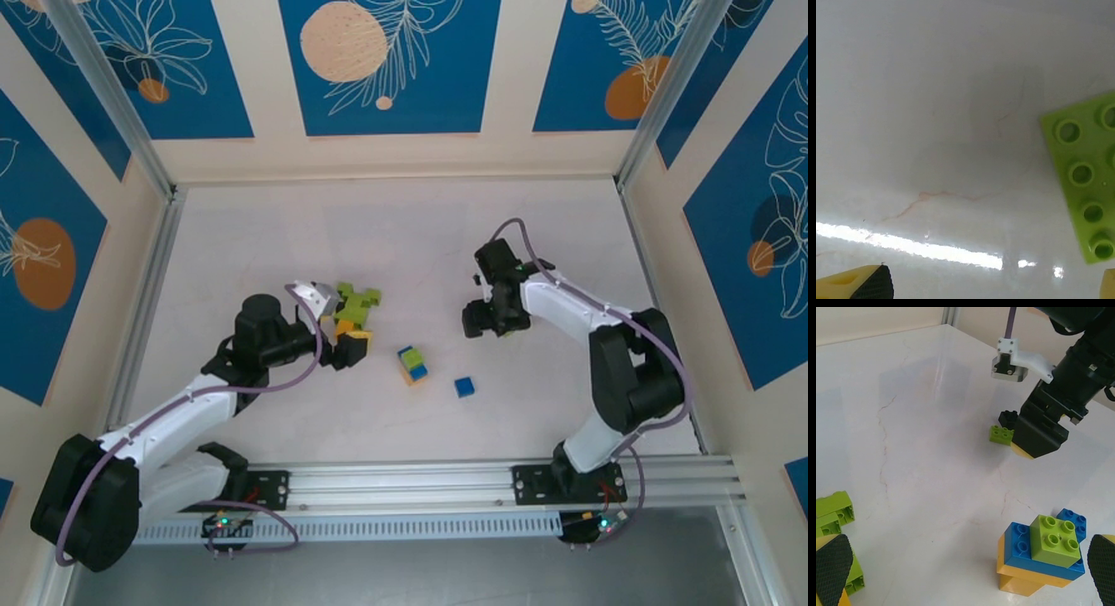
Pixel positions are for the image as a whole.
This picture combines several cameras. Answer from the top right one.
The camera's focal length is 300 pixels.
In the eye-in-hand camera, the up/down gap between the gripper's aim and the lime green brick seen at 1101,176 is 2.0 centimetres up.
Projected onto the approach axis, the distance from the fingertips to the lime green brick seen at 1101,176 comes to 3.1 centimetres.
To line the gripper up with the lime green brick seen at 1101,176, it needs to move 3.9 centimetres to the right.
